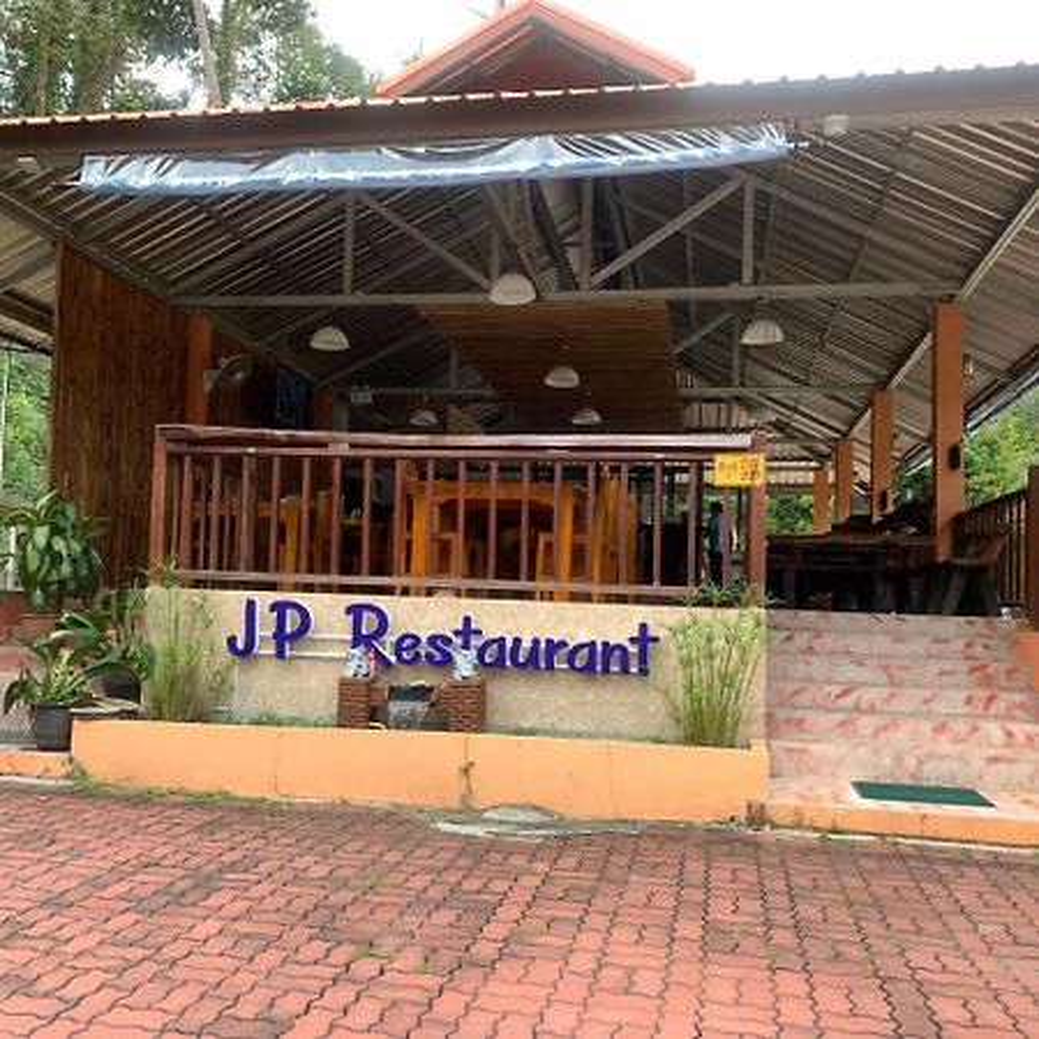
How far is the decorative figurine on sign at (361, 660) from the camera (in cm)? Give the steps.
Endpoints: (359, 646), (359, 679)
True span ~ 16.5 cm
Apparent span = 679 - 646 = 33 px
Focal length ~ 1120 px
Distance from the camera = focal length * true span / apparent span = 1120 * 16.5 / 33 = 560.0 cm
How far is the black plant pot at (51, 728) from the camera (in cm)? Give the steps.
Endpoints: (51, 705), (51, 751)
True span ~ 23.1 cm
Apparent span = 751 - 705 = 46 px
Distance from the camera = focal length * true span / apparent span = 1120 * 23.1 / 46 = 562.4 cm
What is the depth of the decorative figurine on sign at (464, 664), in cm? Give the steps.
Endpoints: (460, 648), (460, 681)
True span ~ 16.5 cm
Apparent span = 681 - 648 = 33 px
Distance from the camera = focal length * true span / apparent span = 1120 * 16.5 / 33 = 560.0 cm
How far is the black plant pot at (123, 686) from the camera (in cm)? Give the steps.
Endpoints: (100, 684), (141, 684)
True span ~ 22.1 cm
Apparent span = 141 - 100 = 41 px
Distance from the camera = focal length * true span / apparent span = 1120 * 22.1 / 41 = 603.7 cm
